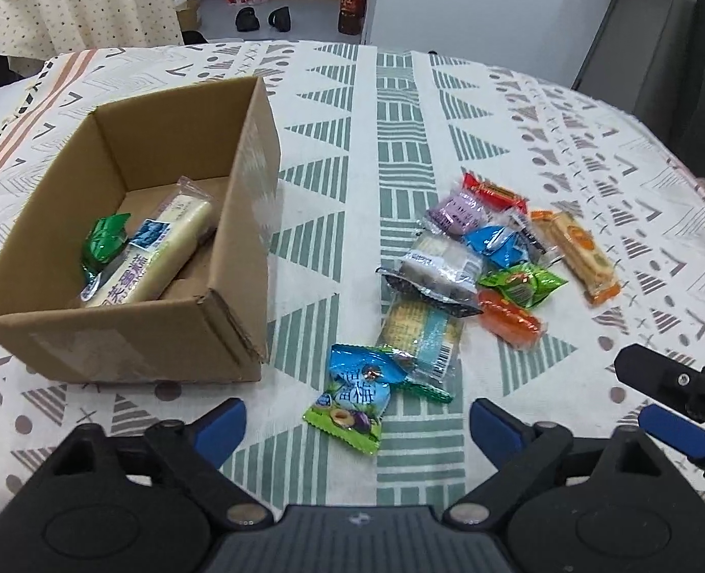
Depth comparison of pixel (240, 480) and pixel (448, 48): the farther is pixel (448, 48).
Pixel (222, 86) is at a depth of 23.8 cm.
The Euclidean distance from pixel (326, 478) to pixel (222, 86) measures 26.9 cm.
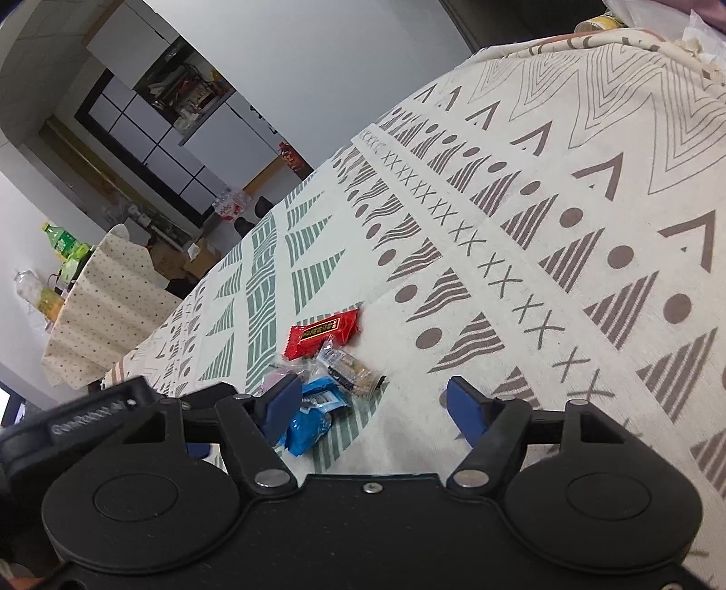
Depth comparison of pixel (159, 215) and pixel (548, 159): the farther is pixel (159, 215).
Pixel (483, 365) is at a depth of 17.1 cm.
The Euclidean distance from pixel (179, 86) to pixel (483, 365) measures 313.2 cm.
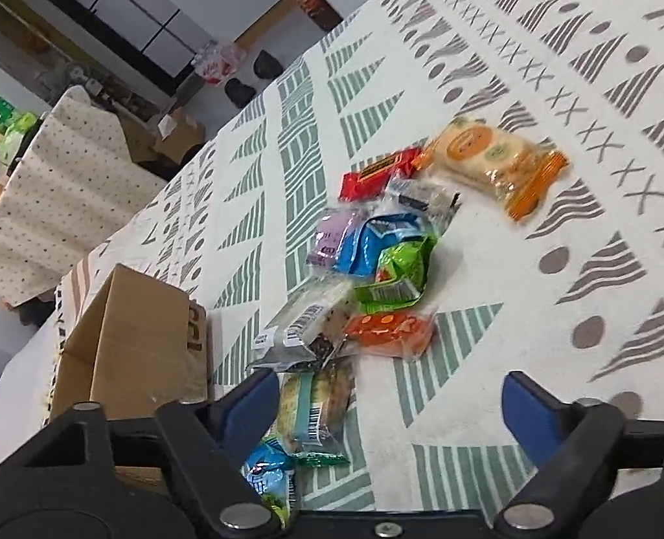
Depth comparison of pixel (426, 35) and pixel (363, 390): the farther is pixel (426, 35).
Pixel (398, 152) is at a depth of 34.5 cm.
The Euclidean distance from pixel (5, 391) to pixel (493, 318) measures 134.1 cm.
